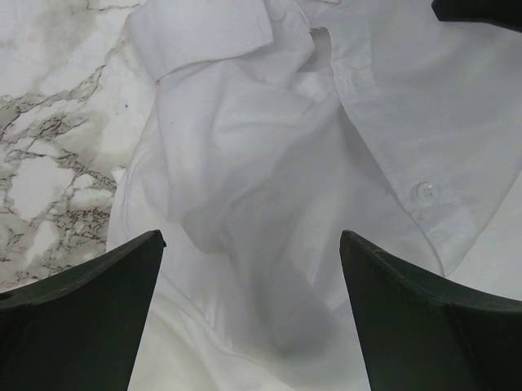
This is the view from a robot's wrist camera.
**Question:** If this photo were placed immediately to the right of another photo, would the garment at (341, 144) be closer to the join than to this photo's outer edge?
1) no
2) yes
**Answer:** 1)

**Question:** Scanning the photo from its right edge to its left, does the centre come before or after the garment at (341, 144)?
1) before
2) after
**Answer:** 2)

